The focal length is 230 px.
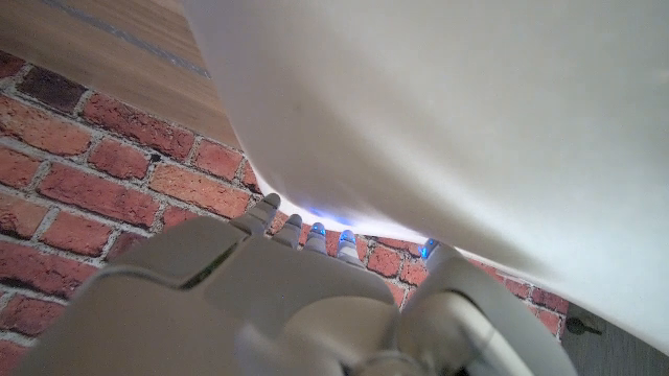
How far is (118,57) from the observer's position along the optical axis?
0.929 ft

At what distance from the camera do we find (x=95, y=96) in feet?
1.437

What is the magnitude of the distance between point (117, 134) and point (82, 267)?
231 mm

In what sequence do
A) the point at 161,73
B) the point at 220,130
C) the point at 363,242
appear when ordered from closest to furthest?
the point at 161,73
the point at 220,130
the point at 363,242

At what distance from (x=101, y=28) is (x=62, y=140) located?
317 millimetres

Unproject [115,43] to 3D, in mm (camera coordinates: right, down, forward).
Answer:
(-244, -155, 254)

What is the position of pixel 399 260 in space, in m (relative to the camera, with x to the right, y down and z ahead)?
(0.155, 0.151, 0.590)

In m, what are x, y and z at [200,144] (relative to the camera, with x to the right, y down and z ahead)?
(-0.289, -0.100, 0.484)

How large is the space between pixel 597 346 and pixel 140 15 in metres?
1.853

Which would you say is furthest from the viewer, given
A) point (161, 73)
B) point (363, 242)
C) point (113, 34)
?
point (363, 242)

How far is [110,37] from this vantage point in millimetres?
246

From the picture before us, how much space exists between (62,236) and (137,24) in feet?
1.357

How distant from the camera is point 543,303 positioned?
716mm

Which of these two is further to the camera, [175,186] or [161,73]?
[175,186]

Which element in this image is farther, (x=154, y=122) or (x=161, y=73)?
(x=154, y=122)

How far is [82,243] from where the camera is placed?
413 millimetres

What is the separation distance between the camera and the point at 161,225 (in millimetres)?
452

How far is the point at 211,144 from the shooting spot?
49.0 centimetres

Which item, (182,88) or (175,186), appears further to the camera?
(175,186)

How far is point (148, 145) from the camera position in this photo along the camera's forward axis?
0.457m

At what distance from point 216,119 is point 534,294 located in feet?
3.112

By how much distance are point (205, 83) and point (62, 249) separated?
0.407 metres

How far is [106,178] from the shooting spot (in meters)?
0.433
